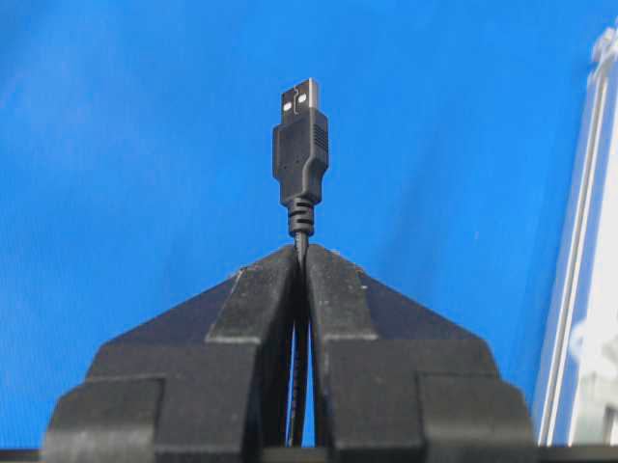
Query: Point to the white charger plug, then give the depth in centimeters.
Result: I don't see any white charger plug in this image.
